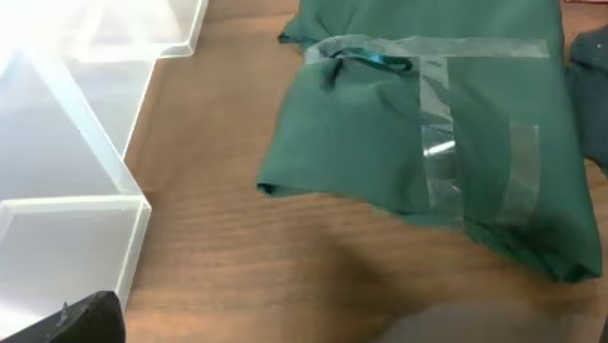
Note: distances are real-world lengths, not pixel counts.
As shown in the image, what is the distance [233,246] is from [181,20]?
15.6 cm

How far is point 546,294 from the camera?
0.606ft

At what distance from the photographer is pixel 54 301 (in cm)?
22.1

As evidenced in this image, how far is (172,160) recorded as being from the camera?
0.258 metres

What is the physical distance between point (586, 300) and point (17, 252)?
24.7 centimetres

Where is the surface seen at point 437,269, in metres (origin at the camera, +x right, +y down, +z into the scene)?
(0.056, 0.041, 0.199)

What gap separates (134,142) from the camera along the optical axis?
26.9 cm

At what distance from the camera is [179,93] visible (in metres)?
0.283

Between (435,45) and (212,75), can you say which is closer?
(435,45)

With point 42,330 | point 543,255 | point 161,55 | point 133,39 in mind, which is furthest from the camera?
point 161,55

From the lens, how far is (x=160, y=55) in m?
0.303

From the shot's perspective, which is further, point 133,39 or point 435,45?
point 133,39

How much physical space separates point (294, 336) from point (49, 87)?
131 mm

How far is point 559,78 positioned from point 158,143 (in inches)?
7.92

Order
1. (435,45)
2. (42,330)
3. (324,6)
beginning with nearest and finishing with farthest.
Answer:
(42,330), (435,45), (324,6)

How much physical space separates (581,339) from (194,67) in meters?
0.242

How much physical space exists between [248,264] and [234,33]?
15.3 centimetres

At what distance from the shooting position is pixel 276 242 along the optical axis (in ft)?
0.725

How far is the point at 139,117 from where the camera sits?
279mm

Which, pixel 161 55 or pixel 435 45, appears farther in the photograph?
pixel 161 55

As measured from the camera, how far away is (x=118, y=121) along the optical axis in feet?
0.883

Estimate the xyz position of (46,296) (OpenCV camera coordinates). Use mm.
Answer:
(-110, 53, 223)

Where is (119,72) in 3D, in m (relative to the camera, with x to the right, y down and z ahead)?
(-0.099, -0.055, 0.276)
